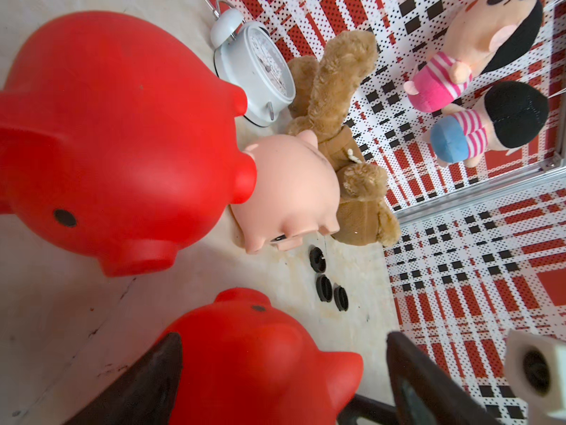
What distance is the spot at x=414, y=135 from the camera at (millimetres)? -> Measured from the camera, the spot at x=414, y=135 is 580 mm away.
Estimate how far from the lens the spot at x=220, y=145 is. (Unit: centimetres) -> The distance from the camera to the spot at x=220, y=145 is 11.6 cm.
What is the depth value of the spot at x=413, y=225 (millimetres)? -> The distance between the lens and the spot at x=413, y=225 is 770 mm.
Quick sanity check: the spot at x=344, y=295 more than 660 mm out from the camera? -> nope
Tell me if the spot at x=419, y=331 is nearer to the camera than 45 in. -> yep
